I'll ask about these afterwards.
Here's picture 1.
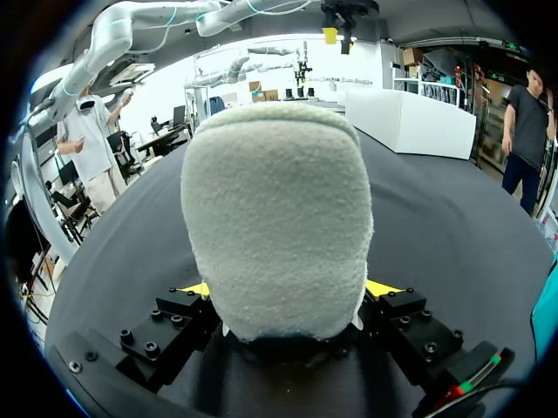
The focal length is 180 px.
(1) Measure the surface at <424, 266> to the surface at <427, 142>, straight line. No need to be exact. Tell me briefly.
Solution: About 35 cm apart.
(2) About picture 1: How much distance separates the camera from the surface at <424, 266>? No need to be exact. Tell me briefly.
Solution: About 12 cm from the camera.
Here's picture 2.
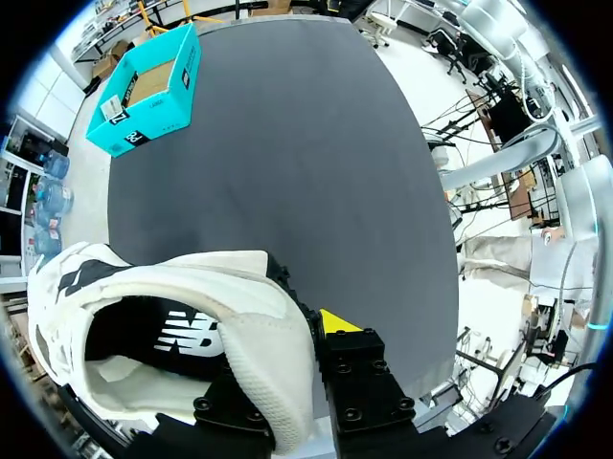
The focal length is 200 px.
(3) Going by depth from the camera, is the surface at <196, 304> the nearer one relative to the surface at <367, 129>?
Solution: yes
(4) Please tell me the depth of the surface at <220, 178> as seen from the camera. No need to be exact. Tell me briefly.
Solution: Close to 42 cm.
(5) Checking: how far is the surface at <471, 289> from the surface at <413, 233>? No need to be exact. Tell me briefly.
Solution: Straight line: 167 cm.
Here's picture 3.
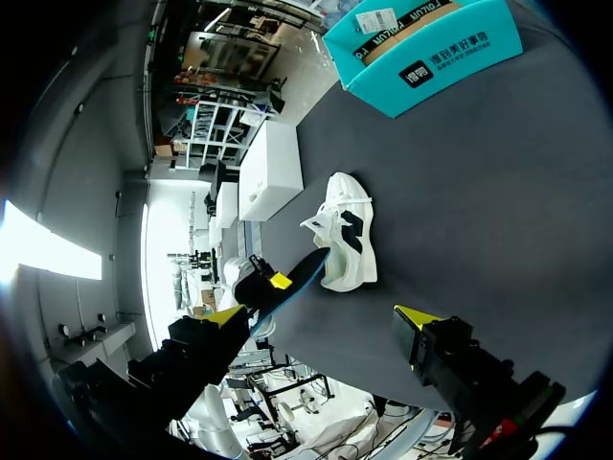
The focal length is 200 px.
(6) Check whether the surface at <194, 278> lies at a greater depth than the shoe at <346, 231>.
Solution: yes
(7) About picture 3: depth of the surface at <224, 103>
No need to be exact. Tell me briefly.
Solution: The camera is 255 cm from the surface at <224, 103>.
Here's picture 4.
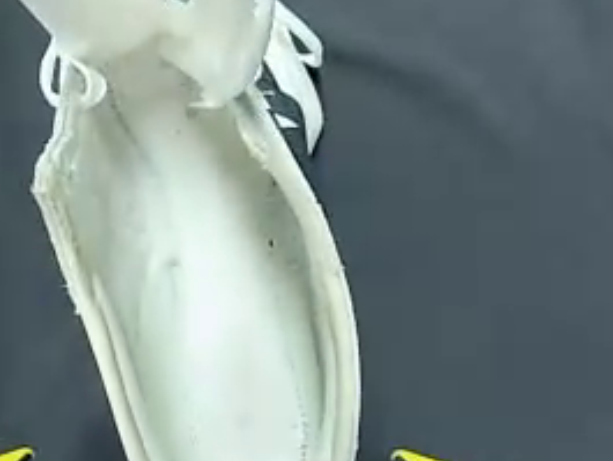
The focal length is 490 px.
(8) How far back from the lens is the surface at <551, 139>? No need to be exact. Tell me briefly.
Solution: Maybe 24 cm.
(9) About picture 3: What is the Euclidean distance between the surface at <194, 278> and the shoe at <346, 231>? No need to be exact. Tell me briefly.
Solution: Around 443 cm, point to point.
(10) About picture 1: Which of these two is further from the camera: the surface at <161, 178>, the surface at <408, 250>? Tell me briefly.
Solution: I'd go with the surface at <161, 178>.
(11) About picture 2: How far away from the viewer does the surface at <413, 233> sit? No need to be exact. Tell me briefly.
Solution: I'd say 48 cm.
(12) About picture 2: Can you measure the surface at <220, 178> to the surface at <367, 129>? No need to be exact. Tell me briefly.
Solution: They're about 40 cm apart.
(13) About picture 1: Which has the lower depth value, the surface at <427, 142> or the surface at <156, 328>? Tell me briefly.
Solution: Going with the surface at <156, 328>.
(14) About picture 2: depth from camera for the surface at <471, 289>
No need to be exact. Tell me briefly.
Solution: 138 cm or so.
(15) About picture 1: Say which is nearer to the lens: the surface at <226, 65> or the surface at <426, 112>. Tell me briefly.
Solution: The surface at <426, 112>.
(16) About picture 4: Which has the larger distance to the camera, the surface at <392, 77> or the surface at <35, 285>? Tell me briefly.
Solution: The surface at <392, 77>.
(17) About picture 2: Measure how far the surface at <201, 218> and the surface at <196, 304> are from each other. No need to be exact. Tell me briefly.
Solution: About 39 cm, straight-line.
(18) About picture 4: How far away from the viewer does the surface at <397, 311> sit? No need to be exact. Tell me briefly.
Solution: About 22 cm from the camera.
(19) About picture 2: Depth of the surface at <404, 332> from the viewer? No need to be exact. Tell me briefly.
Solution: The depth is 46 cm.
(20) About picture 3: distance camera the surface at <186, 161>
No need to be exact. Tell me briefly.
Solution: It's 378 cm away.
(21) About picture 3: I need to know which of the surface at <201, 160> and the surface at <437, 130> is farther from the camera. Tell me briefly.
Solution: the surface at <201, 160>
